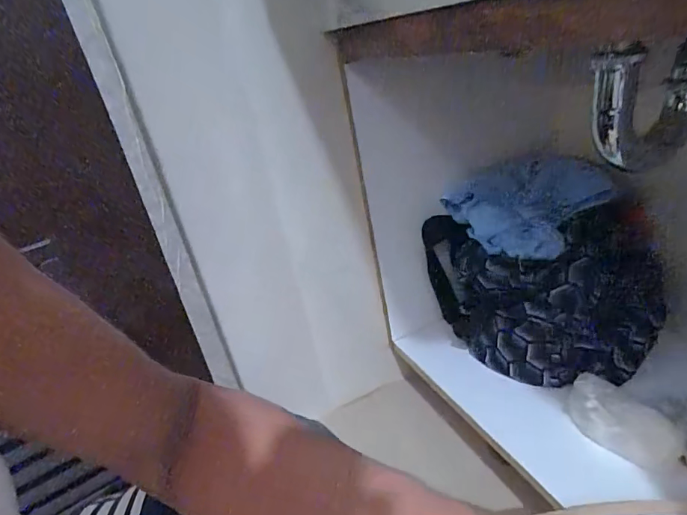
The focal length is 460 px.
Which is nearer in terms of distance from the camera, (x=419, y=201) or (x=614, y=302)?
(x=614, y=302)

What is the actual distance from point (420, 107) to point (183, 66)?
1.148 feet

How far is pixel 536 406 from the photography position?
2.327 ft

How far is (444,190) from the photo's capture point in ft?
2.341

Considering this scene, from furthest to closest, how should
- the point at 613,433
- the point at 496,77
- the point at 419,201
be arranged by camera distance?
the point at 419,201 → the point at 613,433 → the point at 496,77

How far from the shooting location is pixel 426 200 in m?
0.758

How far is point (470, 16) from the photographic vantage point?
13.41 inches

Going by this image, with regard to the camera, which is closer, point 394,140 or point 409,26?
point 409,26

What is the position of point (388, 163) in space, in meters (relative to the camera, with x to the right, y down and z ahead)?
(0.073, -0.151, 0.736)

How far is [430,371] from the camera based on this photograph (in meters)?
0.810

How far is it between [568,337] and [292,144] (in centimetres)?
48.6

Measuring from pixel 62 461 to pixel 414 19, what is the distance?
1.418ft

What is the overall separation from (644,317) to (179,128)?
74.5 cm

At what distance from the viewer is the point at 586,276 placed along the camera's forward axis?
622mm

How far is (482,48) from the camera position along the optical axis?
1.308 feet

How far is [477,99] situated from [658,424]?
1.443ft

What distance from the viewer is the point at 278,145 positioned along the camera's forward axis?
0.683 metres

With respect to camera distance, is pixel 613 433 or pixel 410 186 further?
pixel 410 186

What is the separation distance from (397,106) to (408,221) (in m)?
0.254

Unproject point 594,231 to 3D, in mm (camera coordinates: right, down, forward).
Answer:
(339, -35, 619)

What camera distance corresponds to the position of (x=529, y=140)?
0.579m

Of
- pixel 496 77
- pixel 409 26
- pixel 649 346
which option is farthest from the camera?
pixel 649 346

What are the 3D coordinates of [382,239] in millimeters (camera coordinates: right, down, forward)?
(74, -35, 876)
